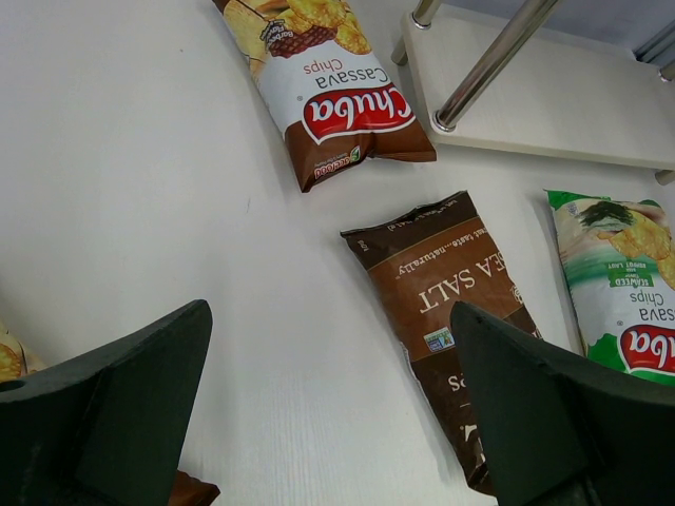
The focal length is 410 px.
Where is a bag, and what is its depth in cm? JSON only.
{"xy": [335, 105], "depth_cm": 41.6}
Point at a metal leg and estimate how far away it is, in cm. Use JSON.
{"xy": [456, 111], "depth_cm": 44.3}
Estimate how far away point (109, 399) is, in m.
0.081
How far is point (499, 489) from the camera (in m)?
0.108
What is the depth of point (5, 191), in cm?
35.8
